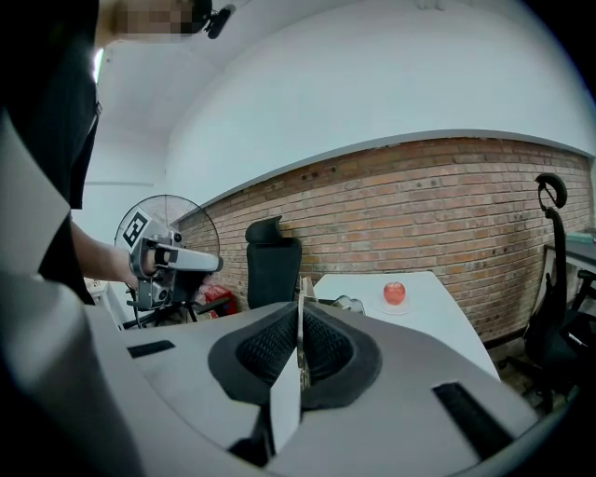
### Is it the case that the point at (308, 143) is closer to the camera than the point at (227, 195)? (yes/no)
Yes

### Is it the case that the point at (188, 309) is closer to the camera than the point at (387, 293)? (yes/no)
No

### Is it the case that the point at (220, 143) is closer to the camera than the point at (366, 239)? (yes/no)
No

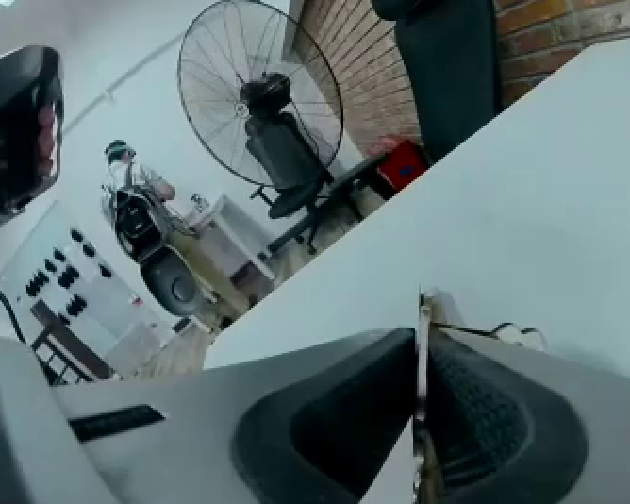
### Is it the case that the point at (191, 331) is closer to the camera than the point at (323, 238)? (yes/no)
No

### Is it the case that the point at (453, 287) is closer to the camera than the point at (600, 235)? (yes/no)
No

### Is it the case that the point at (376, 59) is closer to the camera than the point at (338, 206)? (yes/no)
Yes

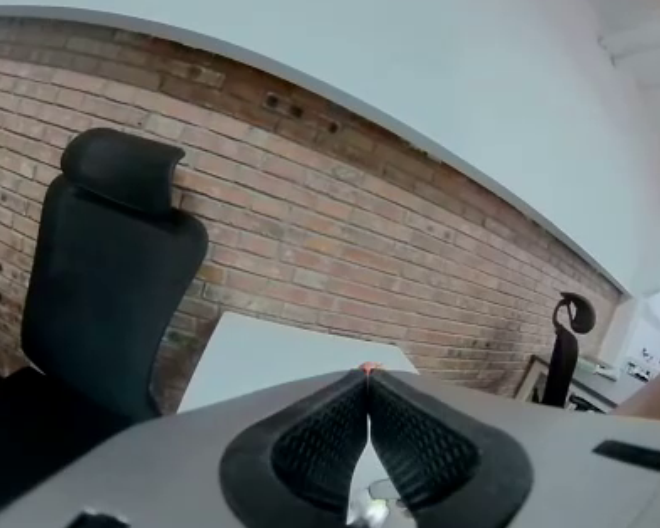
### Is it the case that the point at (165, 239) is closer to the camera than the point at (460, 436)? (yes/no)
No

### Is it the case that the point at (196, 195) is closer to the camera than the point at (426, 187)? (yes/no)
Yes

